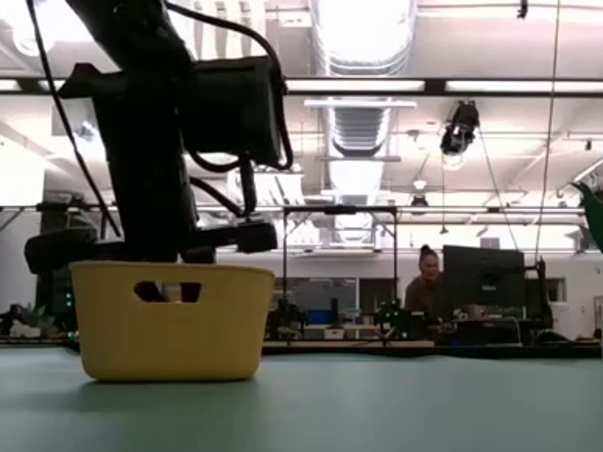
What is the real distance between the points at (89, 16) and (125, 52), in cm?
3.4
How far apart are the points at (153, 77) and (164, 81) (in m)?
0.012
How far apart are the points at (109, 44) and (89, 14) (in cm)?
2.7
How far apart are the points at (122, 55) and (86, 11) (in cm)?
3.6
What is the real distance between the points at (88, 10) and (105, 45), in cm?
2.9
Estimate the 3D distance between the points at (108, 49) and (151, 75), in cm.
4.0
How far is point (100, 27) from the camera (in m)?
0.358
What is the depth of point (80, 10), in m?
0.360
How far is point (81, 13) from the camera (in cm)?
35.9
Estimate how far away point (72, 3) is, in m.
0.360
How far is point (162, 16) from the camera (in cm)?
36.6
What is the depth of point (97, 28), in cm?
35.8
